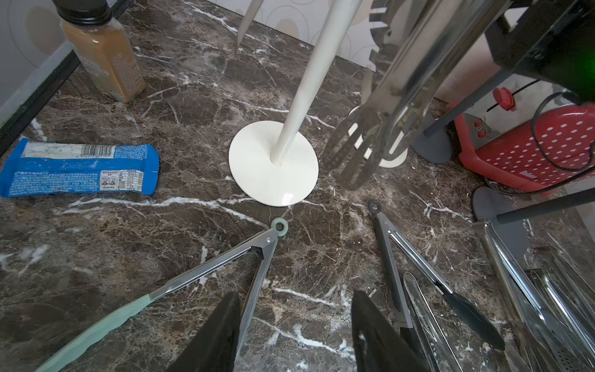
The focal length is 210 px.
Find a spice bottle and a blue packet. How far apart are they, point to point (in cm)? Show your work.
Spice bottle: pixel (102, 55), depth ≈ 22.8 cm
Blue packet: pixel (80, 170), depth ≈ 22.6 cm
Gap in the image plane ≈ 12.1 cm
Depth gap = 22.8 - 22.6 = 0.2 cm
Distance = √(gap in the image plane² + depth gap²) = √(12.1² + 0.2²) = 12.1 cm
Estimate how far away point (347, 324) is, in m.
0.260
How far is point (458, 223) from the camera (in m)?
0.393
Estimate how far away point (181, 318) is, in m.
0.212
